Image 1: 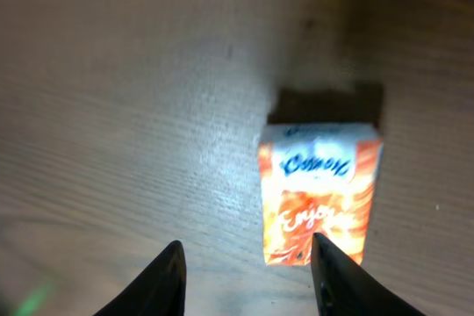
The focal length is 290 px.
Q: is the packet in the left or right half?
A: right
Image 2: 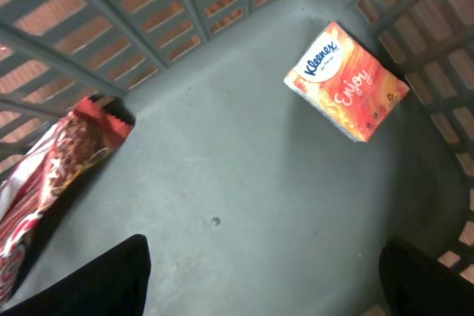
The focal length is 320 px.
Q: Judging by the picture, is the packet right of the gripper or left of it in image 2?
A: right
